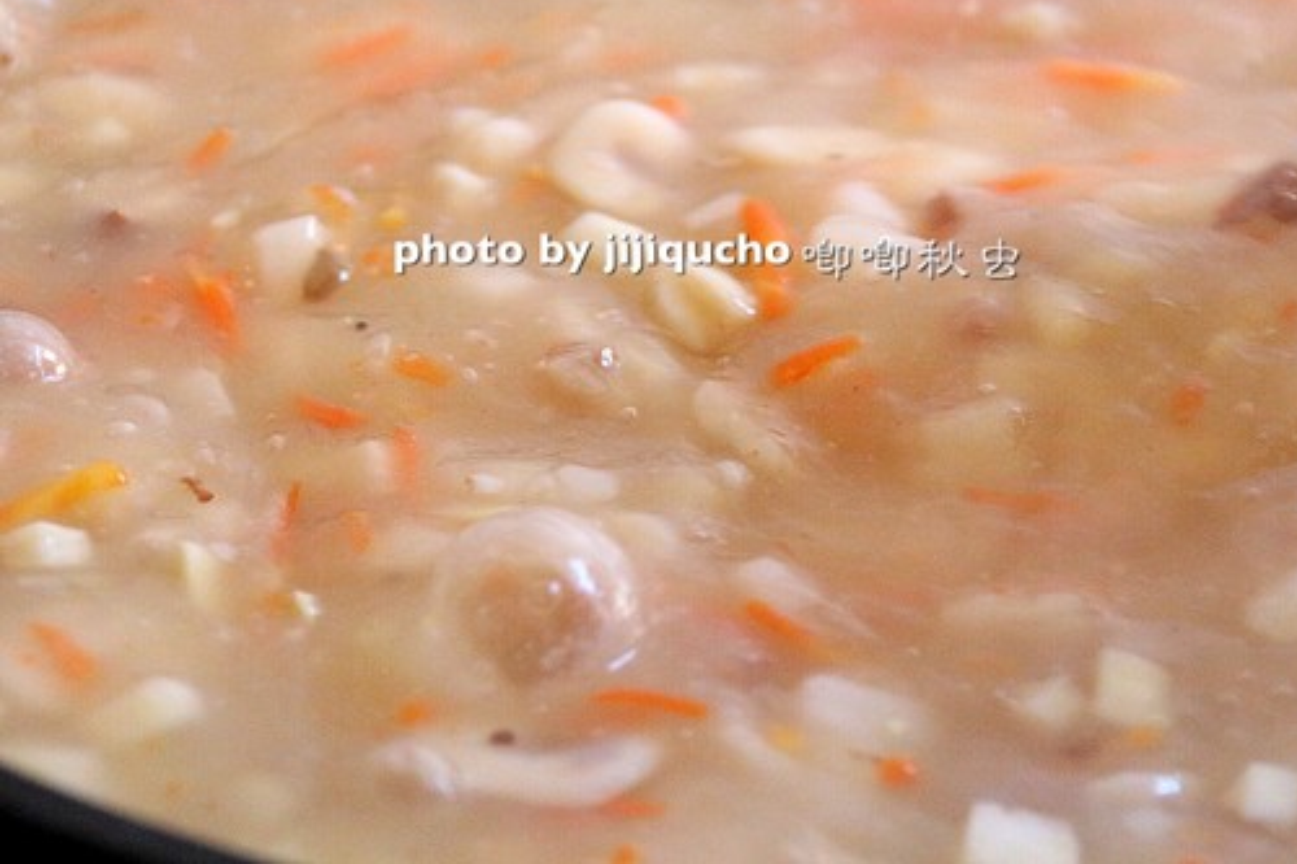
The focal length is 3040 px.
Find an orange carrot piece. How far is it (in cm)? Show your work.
Pixel: (1111, 76)
Endpoints: (1041, 68), (1181, 84)
Apparent size = √((1181 - 1041)² + (84 - 68)²) = 141 px
True size ≈ 1.9 cm
Depth = focal length · true size / apparent size = 3040 · 1.9 / 141 = 41.0 cm
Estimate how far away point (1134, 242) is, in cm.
37.1
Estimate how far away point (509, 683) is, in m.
0.311
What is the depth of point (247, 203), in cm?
37.8
